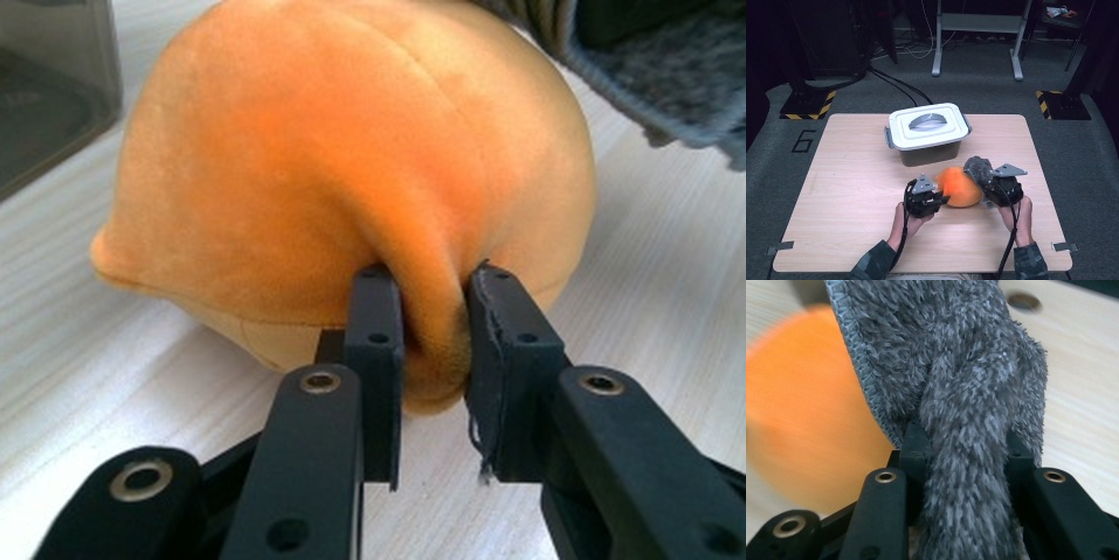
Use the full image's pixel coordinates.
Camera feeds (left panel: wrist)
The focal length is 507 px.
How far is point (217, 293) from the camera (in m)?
0.114
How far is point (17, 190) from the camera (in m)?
0.204
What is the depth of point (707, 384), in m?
0.197
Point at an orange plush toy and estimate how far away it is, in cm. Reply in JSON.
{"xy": [383, 175], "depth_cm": 9.2}
